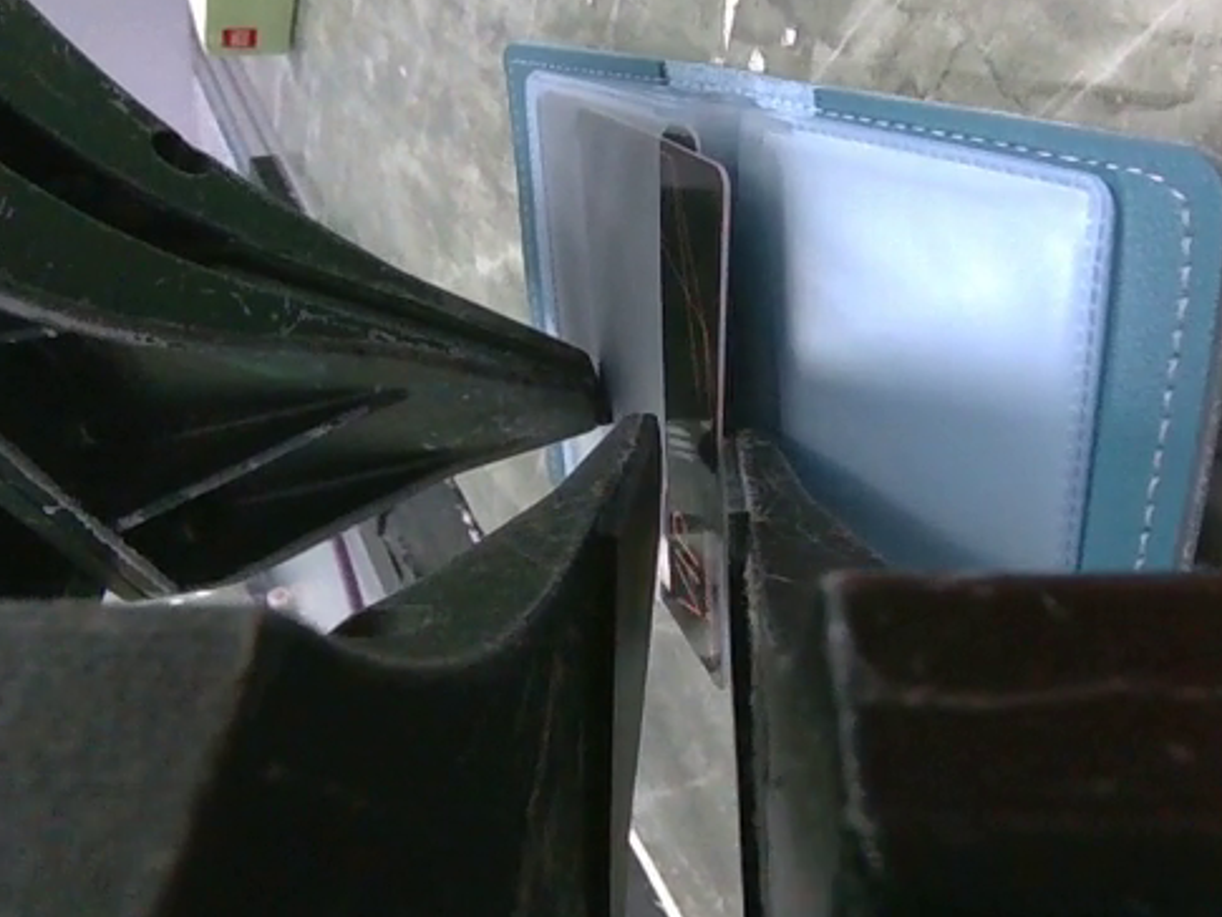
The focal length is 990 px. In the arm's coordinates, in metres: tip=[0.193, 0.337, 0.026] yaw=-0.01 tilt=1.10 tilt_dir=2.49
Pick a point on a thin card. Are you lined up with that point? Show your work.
Thin card: at (691, 182)
Going straight down, the gripper lands at: (788, 406)
Offset right in the picture ≈ -0.002 m
Offset up in the picture ≈ 0.037 m
Picture right, in the arm's axes = (cos(yaw), sin(yaw)) = (cos(-0.01), sin(-0.01)) = (1.000, -0.010)
Picture up, in the arm's axes = (-sin(yaw), cos(yaw)) = (0.010, 1.000)
Move = offset right × picture right + offset up × picture up = -0.002 × (1.000, -0.010) + 0.037 × (0.010, 1.000) = (-0.002, 0.037) m
New position = tip + move = (0.193, 0.337) + (-0.002, 0.037) = (0.191, 0.374) m
Length of the move = √((-0.002)² + 0.037²) = 0.037 m
Lined up (within 0.02 m)? 0.037 ≥ 0.02, so no
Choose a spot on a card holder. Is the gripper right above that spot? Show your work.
Card holder: at (981, 321)
Going straight down, the gripper lands at: (788, 406)
Offset right in the picture ≈ 0.048 m
Offset up in the picture ≈ 0.029 m
Picture right, in the arm's axes = (cos(yaw), sin(yaw)) = (cos(-0.01), sin(-0.01)) = (1.000, -0.010)
Picture up, in the arm's axes = (-sin(yaw), cos(yaw)) = (0.010, 1.000)
Move = offset right × picture right + offset up × picture up = 0.048 × (1.000, -0.010) + 0.029 × (0.010, 1.000) = (0.048, 0.029) m
New position = tip + move = (0.193, 0.337) + (0.048, 0.029) = (0.241, 0.366) m
Length of the move = √(0.048² + 0.029²) = 0.056 m
Lined up (within 0.02 m)? 0.056 ≥ 0.02, so no
